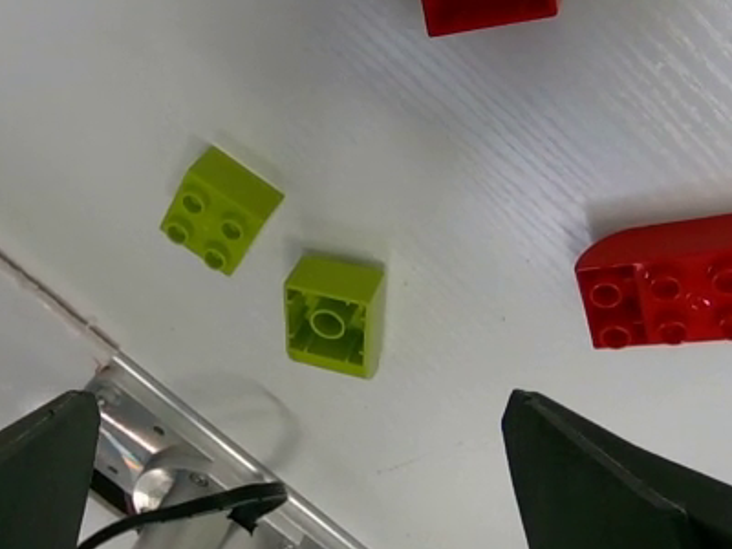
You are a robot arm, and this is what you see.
Query: Which one is more distant from the lens: pixel (315, 37) or pixel (209, 258)? Answer in JSON.
Result: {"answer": "pixel (209, 258)"}
Query: Of the two, pixel (154, 533) and pixel (218, 227), which one is farther back? Answer in JSON.
Result: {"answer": "pixel (154, 533)"}
Query: Please report the distance between the lens and pixel (326, 306). Report lengths in centimeters. Answer in JSON.
Result: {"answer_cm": 25}
Query: How far is pixel (326, 306) from pixel (154, 533) (centimeters)? Answer in JSON.
Result: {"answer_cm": 17}
Query: Distance from camera: which is greater, pixel (2, 130) or pixel (178, 531)? Answer in JSON.
Result: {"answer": "pixel (178, 531)"}
